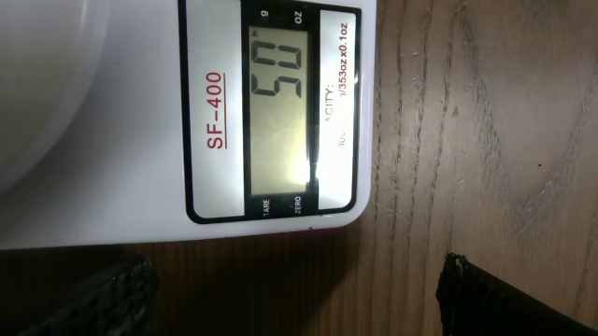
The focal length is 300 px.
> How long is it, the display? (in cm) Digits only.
5.1
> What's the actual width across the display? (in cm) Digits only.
1.8
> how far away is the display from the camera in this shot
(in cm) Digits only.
9.3
